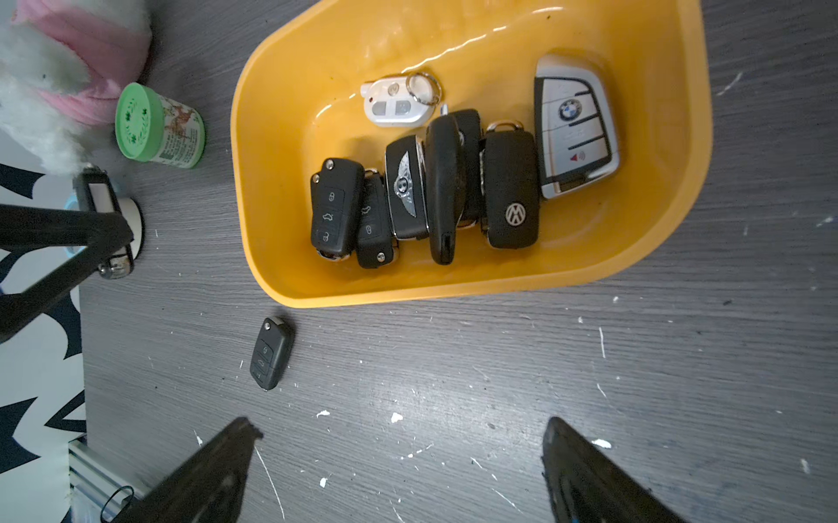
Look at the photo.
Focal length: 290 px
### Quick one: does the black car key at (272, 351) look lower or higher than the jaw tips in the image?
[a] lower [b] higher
b

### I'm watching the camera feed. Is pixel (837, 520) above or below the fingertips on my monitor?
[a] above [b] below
b

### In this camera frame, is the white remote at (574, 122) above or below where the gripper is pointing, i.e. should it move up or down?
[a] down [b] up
b

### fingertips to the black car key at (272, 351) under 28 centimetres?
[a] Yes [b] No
a

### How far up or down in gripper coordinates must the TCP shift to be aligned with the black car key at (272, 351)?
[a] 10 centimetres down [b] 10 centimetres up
a

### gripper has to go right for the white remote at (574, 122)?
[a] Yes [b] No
a

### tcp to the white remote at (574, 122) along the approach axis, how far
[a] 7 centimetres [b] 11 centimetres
b

